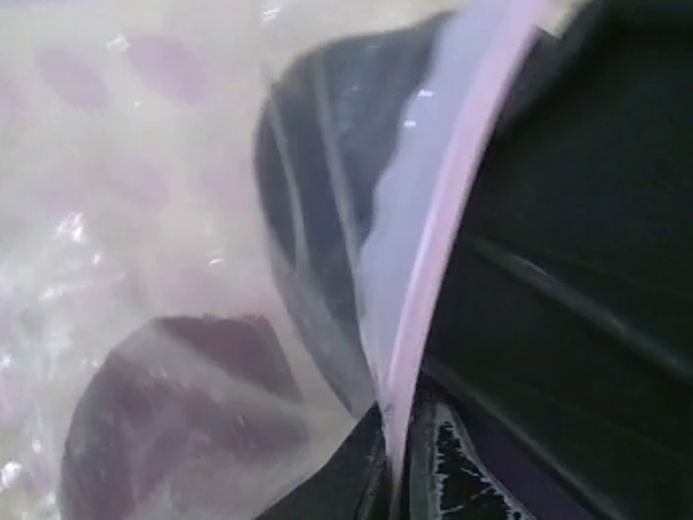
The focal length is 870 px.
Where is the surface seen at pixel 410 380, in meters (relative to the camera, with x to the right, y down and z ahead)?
(0.010, 0.018, 0.132)

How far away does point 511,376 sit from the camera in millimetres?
120

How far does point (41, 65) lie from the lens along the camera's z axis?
36.7 cm

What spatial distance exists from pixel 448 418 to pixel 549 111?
47mm

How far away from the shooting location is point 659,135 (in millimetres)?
93

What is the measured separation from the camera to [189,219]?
35.5 centimetres

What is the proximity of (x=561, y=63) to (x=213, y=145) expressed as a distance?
0.274 metres

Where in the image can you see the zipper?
[481,115]

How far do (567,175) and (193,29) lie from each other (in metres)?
0.291

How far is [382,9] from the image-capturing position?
1.210 ft

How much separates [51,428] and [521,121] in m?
0.279

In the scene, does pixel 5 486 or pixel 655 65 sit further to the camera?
pixel 5 486

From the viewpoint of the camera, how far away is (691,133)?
0.089 metres

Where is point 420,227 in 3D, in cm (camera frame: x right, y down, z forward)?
(1.1, -0.5, 12.5)

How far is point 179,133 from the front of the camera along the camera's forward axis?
1.187 feet

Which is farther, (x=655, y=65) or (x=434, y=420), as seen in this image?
(x=434, y=420)

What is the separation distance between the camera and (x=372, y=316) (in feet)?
0.455

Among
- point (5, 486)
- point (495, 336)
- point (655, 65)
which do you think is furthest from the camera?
point (5, 486)
